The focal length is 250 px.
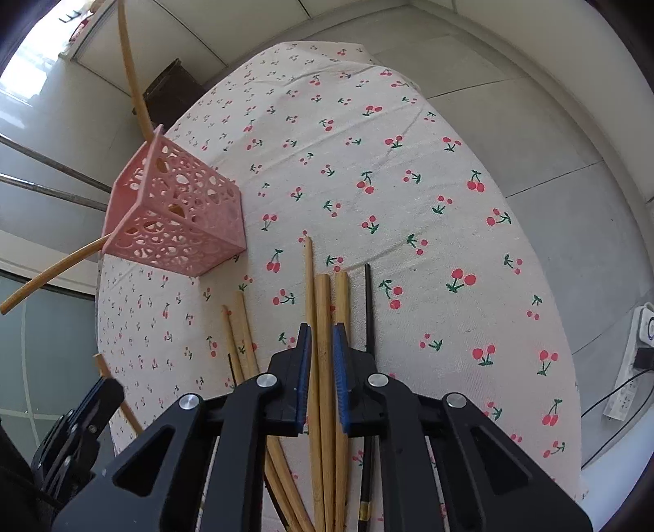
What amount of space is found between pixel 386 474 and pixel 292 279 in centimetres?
14.2

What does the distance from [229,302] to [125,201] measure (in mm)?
128

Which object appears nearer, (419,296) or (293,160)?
(419,296)

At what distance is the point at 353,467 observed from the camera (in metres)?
0.127

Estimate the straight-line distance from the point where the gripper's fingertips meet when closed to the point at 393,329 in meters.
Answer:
0.042

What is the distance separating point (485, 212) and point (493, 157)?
37.5 centimetres

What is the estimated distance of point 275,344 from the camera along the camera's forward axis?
170mm

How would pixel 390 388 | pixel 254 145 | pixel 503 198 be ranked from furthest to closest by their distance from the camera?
pixel 254 145 → pixel 503 198 → pixel 390 388

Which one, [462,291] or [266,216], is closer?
[462,291]

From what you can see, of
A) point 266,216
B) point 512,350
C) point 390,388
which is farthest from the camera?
point 266,216

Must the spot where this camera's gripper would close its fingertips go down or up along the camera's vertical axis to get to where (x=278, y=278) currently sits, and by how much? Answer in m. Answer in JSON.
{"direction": "up", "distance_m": 0.031}

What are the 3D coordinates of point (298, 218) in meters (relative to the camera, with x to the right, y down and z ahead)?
(-0.018, -0.039, 0.185)

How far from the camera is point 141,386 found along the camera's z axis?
9.35 inches

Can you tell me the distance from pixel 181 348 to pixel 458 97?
0.689 metres

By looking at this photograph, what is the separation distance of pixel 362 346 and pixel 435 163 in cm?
13.0

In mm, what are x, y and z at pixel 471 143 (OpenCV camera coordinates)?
(295, -251, 389)

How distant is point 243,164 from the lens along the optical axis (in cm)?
22.5

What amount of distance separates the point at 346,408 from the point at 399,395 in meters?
0.017

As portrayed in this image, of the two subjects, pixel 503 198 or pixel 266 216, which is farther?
pixel 266 216

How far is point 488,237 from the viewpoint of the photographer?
126 mm

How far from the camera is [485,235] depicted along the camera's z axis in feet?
0.416

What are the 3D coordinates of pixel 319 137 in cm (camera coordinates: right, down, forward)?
(-0.3, -11.4, 19.6)

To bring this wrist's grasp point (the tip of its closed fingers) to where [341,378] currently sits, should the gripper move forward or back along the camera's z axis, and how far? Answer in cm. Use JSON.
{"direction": "back", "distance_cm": 4.6}

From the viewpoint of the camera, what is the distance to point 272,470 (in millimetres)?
143

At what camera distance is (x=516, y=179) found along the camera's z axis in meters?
0.341

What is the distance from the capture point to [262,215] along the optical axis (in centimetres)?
20.1

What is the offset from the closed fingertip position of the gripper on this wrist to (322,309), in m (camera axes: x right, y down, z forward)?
(-0.001, -0.012, 0.028)
